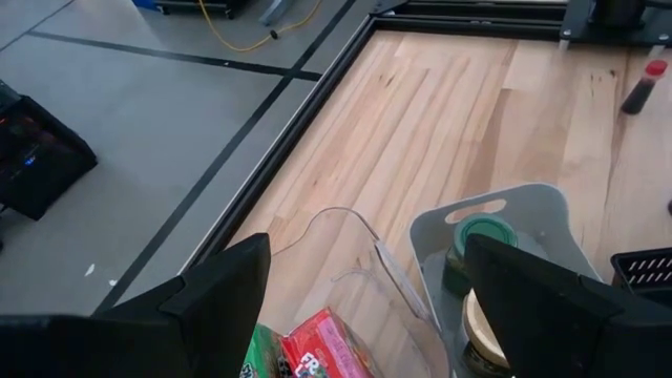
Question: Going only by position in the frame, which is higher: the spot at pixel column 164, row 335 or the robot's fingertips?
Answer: In the frame, the robot's fingertips appear higher than the spot at pixel column 164, row 335.

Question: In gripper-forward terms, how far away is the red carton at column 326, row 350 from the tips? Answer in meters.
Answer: Something like 0.074m.

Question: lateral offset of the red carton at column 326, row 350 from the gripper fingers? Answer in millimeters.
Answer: It comes to 19mm left.

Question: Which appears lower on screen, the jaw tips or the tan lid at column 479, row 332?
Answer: In the image, the tan lid at column 479, row 332 appears lower than the jaw tips.

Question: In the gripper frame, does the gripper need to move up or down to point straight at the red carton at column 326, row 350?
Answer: Go down.

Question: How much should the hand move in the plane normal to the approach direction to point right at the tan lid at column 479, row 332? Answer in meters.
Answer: You'd move 0.079m right and 0.102m down.

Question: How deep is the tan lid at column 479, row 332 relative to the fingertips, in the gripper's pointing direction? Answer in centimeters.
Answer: Approx. 7.5cm.

